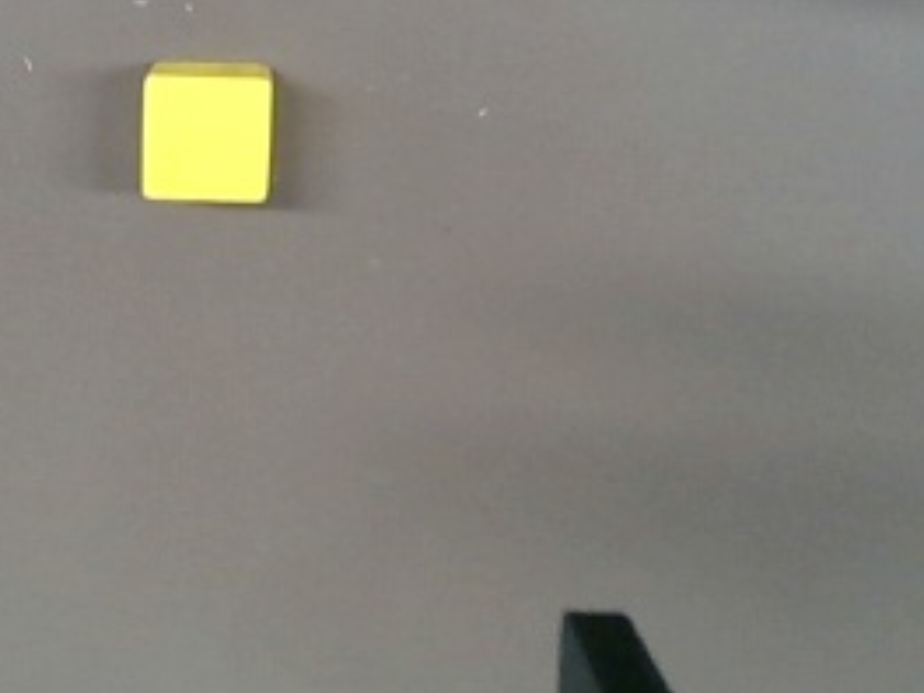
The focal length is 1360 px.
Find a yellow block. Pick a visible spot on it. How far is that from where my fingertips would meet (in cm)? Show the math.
Where the fingertips would meet: pixel (175, 645), depth ≈ 16.4 cm
Yellow block: pixel (204, 148), depth ≈ 53.1 cm
Forward = object depth - fingertip depth = 53.1 - 16.4 = 36.7 cm
Right of the fingertips ≈ -1.3 cm
Down from the fingertips ≈ -6.1 cm
Distance = √(forward² + right² + down²) = √(36.7² + (-1.3)² + (-6.1)²) = 37.2 cm
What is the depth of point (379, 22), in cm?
57.3
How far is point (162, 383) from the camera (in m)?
0.604
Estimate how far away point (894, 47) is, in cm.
56.9
